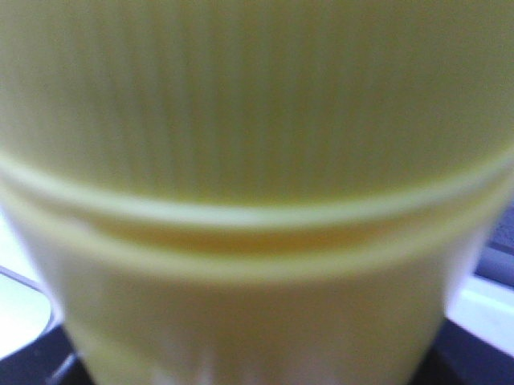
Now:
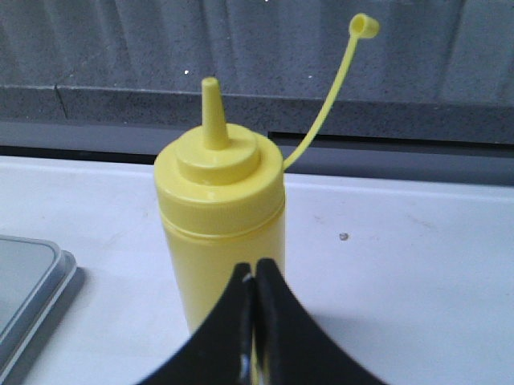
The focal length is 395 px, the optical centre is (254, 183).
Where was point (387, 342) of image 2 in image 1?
out of view
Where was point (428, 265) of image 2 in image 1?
out of view
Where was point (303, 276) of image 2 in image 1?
out of view
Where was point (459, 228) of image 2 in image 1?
out of view
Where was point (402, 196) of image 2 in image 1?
[482, 304]
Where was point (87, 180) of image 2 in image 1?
hidden
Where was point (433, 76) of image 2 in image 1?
out of view
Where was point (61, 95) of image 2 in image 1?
hidden
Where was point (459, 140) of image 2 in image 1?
out of view
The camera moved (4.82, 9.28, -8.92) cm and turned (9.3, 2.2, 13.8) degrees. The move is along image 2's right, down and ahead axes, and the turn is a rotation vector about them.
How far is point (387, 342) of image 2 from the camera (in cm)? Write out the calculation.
In image 1: out of view, so can't triangulate
Estimated depth ≈ 28.5 cm
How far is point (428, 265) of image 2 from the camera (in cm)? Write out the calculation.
In image 1: out of view, so can't triangulate
Estimated depth ≈ 33.8 cm
